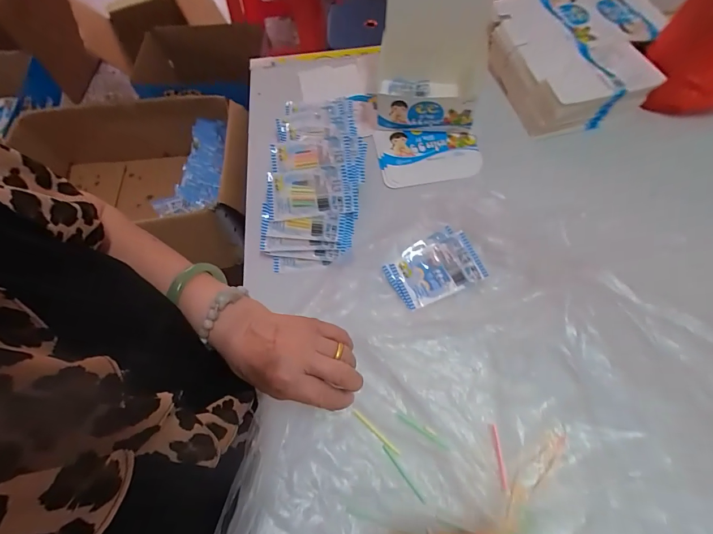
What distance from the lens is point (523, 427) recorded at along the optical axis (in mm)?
365

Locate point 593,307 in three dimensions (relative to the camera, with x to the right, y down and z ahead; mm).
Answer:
(246, 42, 372)

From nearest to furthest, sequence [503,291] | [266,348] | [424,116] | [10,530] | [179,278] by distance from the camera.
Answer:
[10,530]
[266,348]
[179,278]
[503,291]
[424,116]

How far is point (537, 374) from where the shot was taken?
380 millimetres

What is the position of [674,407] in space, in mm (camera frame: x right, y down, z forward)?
(308, 136, 347)

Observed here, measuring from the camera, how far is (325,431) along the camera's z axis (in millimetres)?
383

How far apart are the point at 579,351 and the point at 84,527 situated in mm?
407

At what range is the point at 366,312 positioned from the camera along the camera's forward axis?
1.376ft

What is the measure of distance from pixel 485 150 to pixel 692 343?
0.367m

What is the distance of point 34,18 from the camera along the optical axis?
4.073 ft

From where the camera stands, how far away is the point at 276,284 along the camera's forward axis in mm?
460

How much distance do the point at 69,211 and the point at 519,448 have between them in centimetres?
46.7

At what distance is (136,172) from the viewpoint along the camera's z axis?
85.8cm

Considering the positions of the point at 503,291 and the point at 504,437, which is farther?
the point at 503,291

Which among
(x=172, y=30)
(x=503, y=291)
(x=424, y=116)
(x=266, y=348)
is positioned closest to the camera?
(x=266, y=348)

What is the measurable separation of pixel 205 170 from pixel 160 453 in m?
0.648

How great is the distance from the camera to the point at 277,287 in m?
0.454

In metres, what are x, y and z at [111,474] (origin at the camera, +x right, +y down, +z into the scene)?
(-0.125, 0.106, 0.183)

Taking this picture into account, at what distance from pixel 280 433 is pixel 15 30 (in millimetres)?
1758

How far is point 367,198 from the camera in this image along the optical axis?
510 mm

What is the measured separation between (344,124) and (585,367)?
1.399 ft

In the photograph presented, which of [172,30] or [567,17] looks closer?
[567,17]
